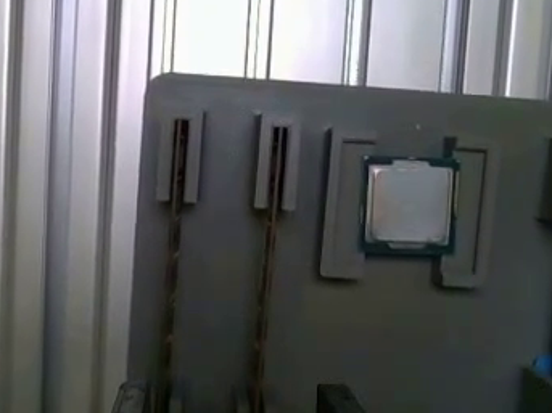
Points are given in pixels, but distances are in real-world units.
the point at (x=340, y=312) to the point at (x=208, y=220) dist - 6.4 cm.
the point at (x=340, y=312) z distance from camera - 26.0 cm.
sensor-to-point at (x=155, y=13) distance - 24.8 cm.
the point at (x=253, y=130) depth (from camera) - 25.0 cm.
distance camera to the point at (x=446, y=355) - 26.7 cm.
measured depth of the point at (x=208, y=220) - 25.1 cm.
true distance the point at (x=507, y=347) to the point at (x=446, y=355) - 2.5 cm.
